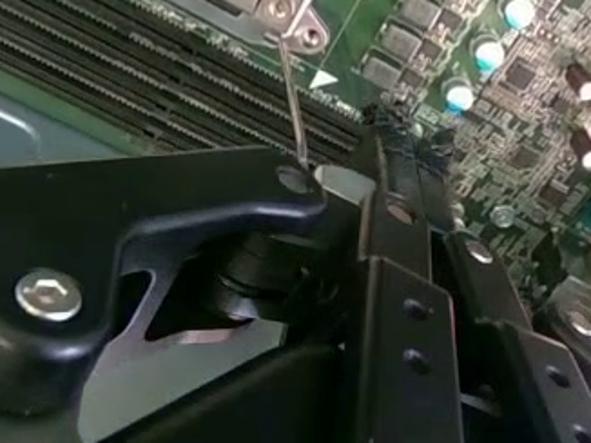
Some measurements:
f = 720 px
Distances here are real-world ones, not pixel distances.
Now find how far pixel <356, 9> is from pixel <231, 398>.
5.8 inches.
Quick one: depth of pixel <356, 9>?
7.9 inches.
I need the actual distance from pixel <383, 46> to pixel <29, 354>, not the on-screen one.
6.1 inches.
